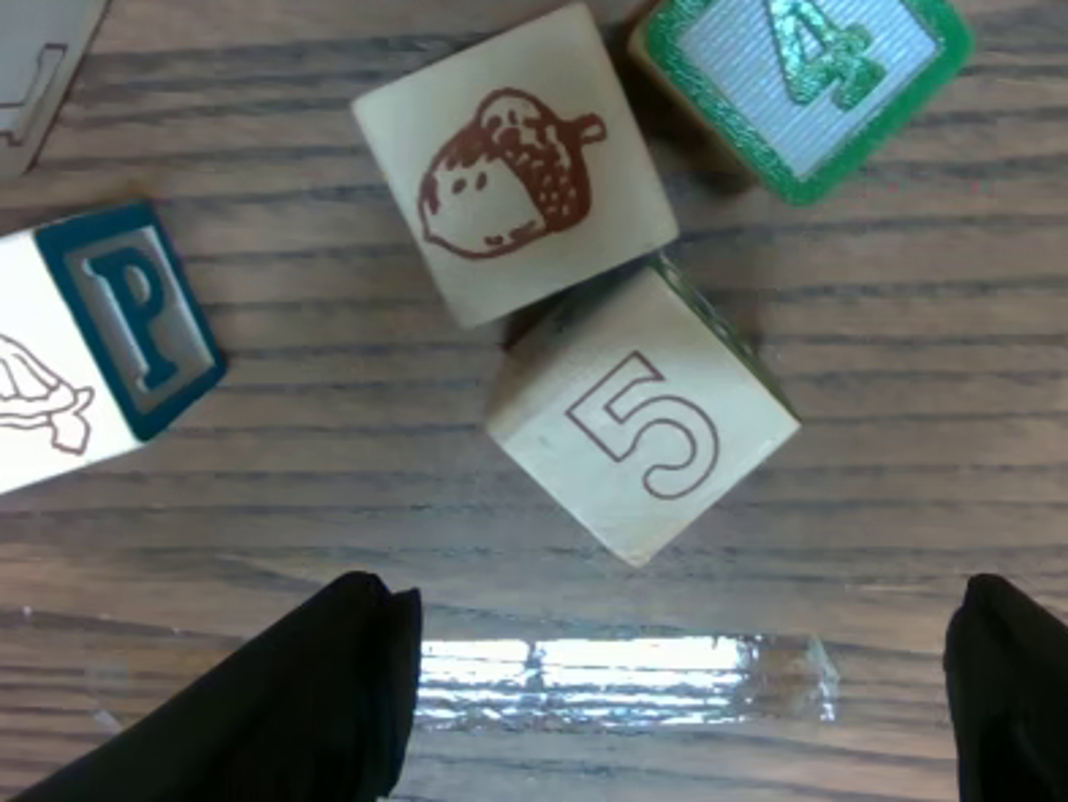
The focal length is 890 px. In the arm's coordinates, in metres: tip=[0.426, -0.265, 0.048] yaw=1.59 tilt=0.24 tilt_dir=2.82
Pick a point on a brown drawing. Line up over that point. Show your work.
Brown drawing: pixel (506, 175)
Where the gripper would land: (630, 524)
Gap right in the image: about -0.015 m
Gap up in the image: about 0.047 m
Image right, in the arm's axes = (cos(yaw), sin(yaw)) = (cos(1.59), sin(1.59)) = (-0.019, 1.000)
Image up, in the arm's axes = (-sin(yaw), cos(yaw)) = (-1.000, -0.019)
Move = gap right * image right + gap up * image up = -0.015 * (-0.019, 1.000) + 0.047 * (-1.000, -0.019) = (-0.047, -0.016) m
New position = tip + move = (0.426, -0.265) + (-0.047, -0.016) = (0.379, -0.281) m
Distance to move = sqrt((-0.047)^2 + (-0.016)^2) = 0.050 m
Lined up to begin with (within 0.02 m)? 0.050 >= 0.02, so no
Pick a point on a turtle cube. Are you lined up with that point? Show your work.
Turtle cube: pixel (17, 357)
Where the gripper would land: (630, 524)
Gap right in the image: about -0.075 m
Gap up in the image: about 0.024 m
Image right, in the arm's axes = (cos(yaw), sin(yaw)) = (cos(1.59), sin(1.59)) = (-0.019, 1.000)
Image up, in the arm's axes = (-sin(yaw), cos(yaw)) = (-1.000, -0.019)
Move = gap right * image right + gap up * image up = -0.075 * (-0.019, 1.000) + 0.024 * (-1.000, -0.019) = (-0.023, -0.075) m
New position = tip + move = (0.426, -0.265) + (-0.023, -0.075) = (0.403, -0.340) m
Distance to move = sqrt((-0.023)^2 + (-0.075)^2) = 0.078 m
Lined up (within 0.02 m)? 0.078 >= 0.02, so no
